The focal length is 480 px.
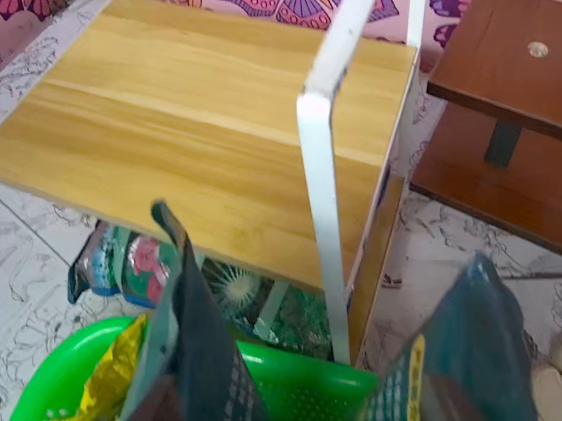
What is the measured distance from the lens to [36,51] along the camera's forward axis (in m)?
0.746

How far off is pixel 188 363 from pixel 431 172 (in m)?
0.430

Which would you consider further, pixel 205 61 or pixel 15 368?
pixel 15 368

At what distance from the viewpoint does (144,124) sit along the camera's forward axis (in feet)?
1.173

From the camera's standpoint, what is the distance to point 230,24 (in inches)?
15.77

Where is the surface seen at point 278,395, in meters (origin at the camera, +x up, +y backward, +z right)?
(-0.126, -0.386, -0.001)

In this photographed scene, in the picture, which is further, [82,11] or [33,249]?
[82,11]

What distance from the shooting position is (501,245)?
19.48 inches

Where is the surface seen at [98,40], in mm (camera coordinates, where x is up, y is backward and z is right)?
(140, -410, -159)

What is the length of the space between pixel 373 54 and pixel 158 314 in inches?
10.67

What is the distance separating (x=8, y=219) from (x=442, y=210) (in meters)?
0.506

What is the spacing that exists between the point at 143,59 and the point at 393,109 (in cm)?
21.0

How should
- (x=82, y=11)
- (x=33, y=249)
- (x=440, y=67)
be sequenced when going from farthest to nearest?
(x=82, y=11), (x=33, y=249), (x=440, y=67)

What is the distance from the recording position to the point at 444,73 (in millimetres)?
402

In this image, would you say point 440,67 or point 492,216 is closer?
point 440,67

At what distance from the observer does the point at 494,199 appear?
0.504 meters

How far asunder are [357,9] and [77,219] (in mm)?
502

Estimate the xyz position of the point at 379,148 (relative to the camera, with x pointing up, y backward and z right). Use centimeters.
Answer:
(4.0, -31.7, 6.6)

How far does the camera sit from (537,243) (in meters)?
0.487

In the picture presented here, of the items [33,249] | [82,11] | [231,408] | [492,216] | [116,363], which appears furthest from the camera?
[82,11]

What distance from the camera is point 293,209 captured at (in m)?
0.305

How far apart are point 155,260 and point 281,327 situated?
0.389 ft

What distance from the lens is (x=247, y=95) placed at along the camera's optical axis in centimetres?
35.8
